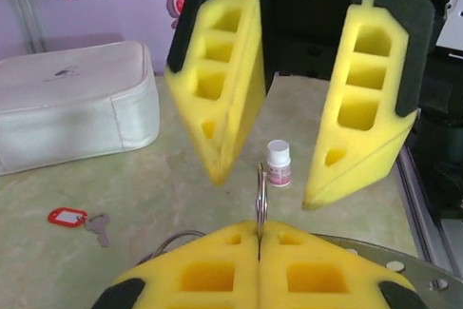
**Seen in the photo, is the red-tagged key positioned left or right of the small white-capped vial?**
Left

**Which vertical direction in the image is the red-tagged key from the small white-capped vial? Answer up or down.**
Down

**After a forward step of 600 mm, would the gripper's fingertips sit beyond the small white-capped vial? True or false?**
True

